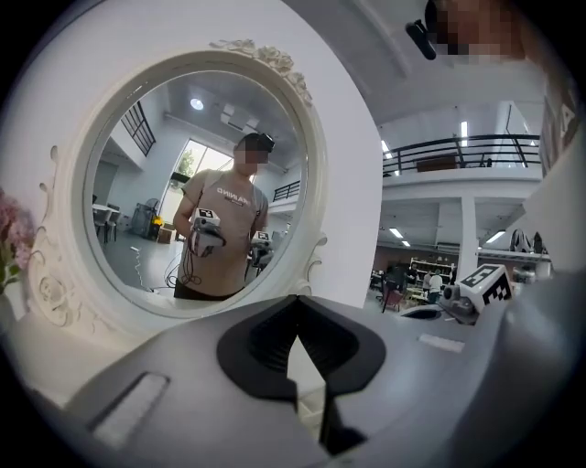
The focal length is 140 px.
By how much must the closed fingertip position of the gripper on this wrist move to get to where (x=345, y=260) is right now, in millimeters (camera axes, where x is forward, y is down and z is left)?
(399, 67, -188)

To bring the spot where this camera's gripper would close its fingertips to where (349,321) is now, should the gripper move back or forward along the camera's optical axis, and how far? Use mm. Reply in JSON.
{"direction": "back", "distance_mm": 50}

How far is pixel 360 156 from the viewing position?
1.774 ft

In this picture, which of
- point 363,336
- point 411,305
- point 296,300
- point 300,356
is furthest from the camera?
point 411,305

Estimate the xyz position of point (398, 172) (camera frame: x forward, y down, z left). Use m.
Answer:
(2.274, -1.163, -2.084)

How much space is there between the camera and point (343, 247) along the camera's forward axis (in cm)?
48.9

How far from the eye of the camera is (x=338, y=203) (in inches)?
17.17

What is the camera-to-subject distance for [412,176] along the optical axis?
1876 mm

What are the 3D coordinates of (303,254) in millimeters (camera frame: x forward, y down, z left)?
(302, 55, -19)

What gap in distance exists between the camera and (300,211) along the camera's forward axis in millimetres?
325

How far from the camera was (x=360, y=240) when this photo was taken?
0.582 m

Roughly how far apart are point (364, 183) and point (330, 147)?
0.292 meters

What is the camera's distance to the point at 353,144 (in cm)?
49.3

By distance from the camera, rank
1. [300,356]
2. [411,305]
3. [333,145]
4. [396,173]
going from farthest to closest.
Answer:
[411,305] → [396,173] → [333,145] → [300,356]

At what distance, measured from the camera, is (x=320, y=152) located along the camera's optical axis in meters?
0.318

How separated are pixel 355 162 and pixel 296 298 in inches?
22.91

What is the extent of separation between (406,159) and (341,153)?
3.009m

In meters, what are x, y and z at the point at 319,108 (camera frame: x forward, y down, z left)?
(0.337, -0.373, -0.073)

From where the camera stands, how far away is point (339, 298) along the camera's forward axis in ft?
1.675

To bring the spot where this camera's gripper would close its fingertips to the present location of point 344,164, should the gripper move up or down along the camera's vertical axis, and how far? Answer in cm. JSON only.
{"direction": "up", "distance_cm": 28.7}

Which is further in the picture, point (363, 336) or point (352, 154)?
point (352, 154)

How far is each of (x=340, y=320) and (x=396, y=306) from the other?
507.1 centimetres

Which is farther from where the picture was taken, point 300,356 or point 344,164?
point 344,164

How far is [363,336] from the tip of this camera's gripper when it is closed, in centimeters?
6.8

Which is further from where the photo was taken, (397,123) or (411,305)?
(411,305)

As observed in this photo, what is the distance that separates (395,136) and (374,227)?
4.393m

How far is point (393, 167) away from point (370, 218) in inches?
106.24
